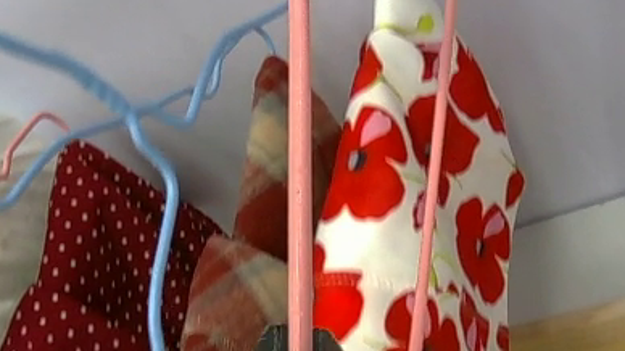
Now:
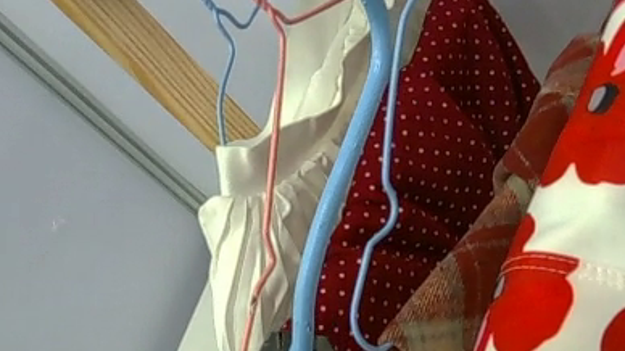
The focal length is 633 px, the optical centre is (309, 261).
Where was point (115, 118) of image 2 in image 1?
out of view
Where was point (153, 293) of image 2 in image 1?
out of view
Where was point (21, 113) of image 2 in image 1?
out of view
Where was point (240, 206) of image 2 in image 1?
out of view
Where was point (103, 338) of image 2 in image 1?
out of view
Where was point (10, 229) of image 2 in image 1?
out of view
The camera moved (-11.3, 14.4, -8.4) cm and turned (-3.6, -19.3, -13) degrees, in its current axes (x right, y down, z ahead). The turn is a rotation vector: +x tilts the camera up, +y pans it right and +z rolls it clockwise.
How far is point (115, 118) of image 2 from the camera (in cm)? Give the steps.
Same point in image 1: out of view, so can't triangulate
Depth ≈ 103.9 cm
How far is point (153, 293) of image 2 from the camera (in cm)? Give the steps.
Same point in image 1: out of view, so can't triangulate
Depth ≈ 111.8 cm
